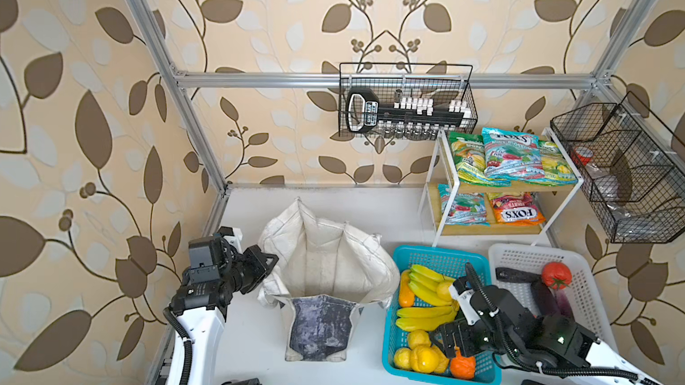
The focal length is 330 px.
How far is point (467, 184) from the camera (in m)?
0.766
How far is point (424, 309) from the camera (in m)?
0.885
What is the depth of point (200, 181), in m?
1.153
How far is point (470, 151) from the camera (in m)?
0.789
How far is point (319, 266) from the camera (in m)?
0.999
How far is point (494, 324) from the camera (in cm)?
55.1
